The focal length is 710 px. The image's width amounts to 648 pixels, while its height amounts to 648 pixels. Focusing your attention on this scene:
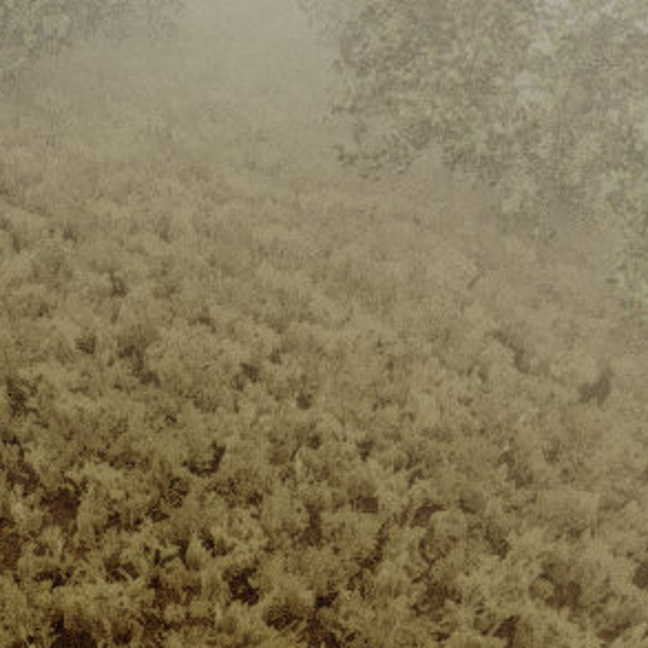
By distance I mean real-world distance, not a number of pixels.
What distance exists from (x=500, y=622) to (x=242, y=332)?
4516 mm

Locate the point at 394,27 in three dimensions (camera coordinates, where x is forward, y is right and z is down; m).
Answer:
(11.13, 0.91, -4.01)

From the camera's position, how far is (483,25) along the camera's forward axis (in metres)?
11.2

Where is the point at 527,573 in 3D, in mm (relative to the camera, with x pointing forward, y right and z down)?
(6126, 1777, 2218)

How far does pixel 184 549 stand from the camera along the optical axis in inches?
237

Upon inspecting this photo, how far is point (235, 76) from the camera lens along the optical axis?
1619 centimetres

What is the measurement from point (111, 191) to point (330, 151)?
431 cm

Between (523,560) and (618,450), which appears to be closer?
(523,560)

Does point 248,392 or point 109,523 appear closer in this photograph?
point 109,523

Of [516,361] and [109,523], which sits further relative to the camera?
[516,361]

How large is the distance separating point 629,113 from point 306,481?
7.14m

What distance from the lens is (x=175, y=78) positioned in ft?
51.7

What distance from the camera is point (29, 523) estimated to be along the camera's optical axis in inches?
228

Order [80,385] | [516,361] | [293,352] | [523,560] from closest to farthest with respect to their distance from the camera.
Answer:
[523,560]
[80,385]
[293,352]
[516,361]

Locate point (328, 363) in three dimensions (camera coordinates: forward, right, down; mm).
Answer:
(8211, 21, 504)

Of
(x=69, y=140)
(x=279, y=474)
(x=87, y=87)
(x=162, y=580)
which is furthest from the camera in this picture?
(x=87, y=87)

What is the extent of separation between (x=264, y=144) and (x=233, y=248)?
4094 mm

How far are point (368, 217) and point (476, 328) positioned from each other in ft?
10.7

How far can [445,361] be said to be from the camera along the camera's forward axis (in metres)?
9.23

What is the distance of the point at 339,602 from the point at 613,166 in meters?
6.89

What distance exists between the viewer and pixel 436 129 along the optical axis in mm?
10989

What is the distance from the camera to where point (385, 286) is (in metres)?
9.64

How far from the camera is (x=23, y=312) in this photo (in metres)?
8.27
